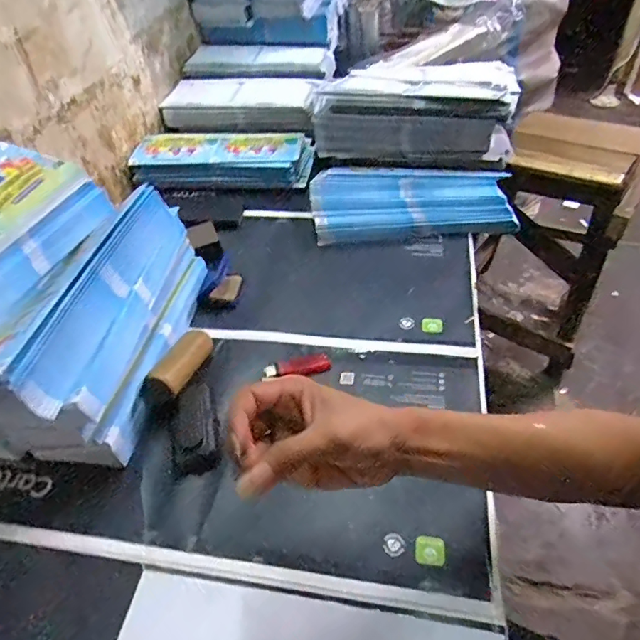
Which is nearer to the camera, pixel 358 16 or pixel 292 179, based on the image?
pixel 292 179

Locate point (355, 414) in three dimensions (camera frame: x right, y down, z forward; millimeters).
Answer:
(23, 62, 313)

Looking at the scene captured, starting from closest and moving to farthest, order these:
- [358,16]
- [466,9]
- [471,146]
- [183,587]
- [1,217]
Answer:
1. [183,587]
2. [1,217]
3. [471,146]
4. [358,16]
5. [466,9]

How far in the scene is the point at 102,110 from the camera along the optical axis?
2.733 feet

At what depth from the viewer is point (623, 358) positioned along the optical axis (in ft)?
5.123

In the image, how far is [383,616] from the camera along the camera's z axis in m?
0.399

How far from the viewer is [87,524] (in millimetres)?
477

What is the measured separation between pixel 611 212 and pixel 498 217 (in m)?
0.621

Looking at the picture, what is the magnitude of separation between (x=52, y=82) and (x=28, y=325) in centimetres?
47.9

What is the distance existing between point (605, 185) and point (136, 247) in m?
1.050

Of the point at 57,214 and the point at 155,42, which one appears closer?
the point at 57,214

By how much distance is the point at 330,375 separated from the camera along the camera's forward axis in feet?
1.923

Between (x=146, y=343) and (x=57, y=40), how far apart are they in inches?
20.50

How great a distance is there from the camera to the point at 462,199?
2.534ft

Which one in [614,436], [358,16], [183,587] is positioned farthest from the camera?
[358,16]

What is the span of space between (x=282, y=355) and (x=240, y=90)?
677mm

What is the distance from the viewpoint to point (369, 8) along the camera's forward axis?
1.197 metres

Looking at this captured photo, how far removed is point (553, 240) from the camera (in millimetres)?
1382

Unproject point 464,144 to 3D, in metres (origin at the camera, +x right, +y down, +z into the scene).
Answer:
(0.255, -0.311, 0.841)

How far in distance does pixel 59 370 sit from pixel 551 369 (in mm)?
1392

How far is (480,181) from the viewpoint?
0.779 metres

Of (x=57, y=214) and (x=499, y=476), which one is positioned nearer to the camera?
(x=499, y=476)

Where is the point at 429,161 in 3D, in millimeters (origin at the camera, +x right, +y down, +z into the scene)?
(202, -294, 876)
